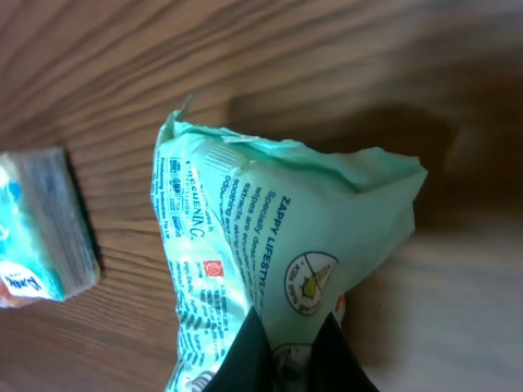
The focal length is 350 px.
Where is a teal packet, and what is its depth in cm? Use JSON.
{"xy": [17, 186], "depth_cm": 16.0}
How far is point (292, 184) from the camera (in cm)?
7.9
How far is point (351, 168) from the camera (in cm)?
8.7
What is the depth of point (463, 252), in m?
0.11
